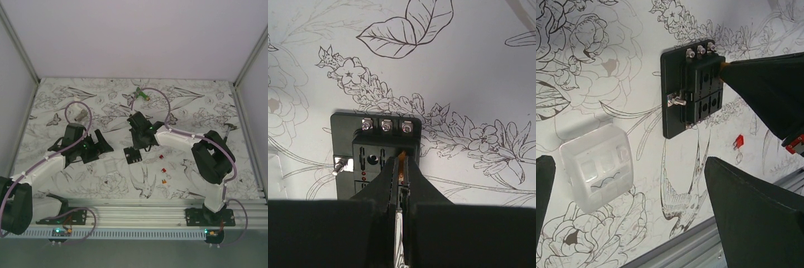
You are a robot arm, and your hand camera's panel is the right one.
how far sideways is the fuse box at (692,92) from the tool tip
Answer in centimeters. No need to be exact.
6 cm right.
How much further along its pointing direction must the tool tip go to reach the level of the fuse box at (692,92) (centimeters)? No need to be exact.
10 cm.
